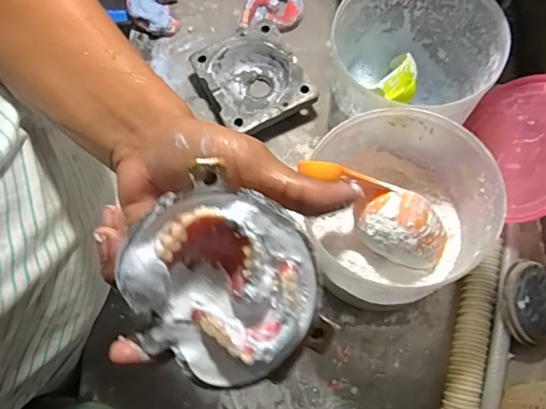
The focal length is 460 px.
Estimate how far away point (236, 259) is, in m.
0.230
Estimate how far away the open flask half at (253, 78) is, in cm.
57.5
